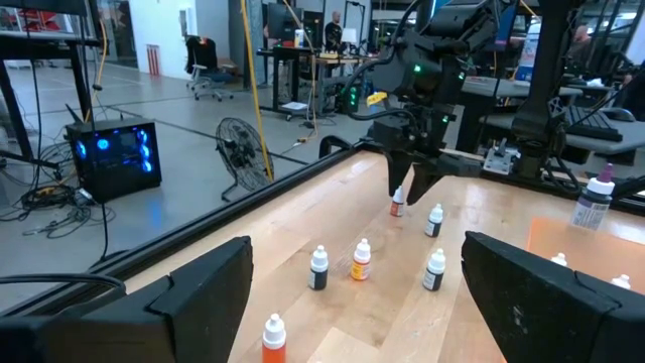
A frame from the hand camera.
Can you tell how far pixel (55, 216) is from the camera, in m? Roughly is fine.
1.81 meters from the camera.

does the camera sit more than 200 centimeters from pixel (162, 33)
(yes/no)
yes

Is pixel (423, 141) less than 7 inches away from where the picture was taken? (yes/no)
no

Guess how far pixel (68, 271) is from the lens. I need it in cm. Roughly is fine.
About 142 centimeters.

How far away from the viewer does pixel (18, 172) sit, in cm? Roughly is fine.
I'd estimate 225 centimeters.

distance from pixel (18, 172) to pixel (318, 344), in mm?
Close to 2901 millimeters.

